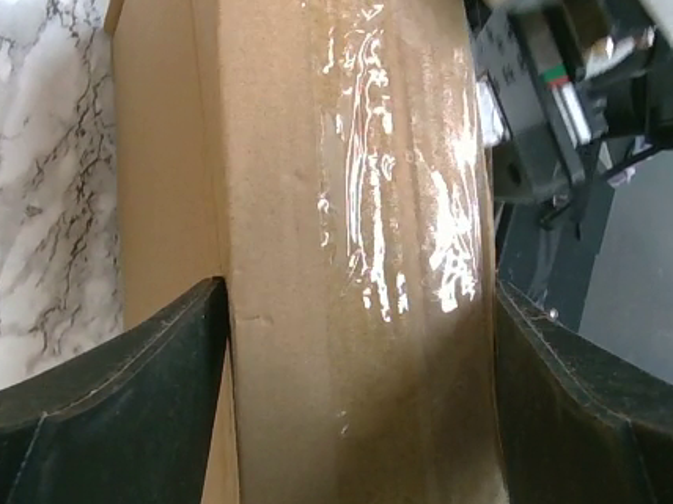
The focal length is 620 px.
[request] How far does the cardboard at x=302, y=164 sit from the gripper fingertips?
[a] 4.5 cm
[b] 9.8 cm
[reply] a
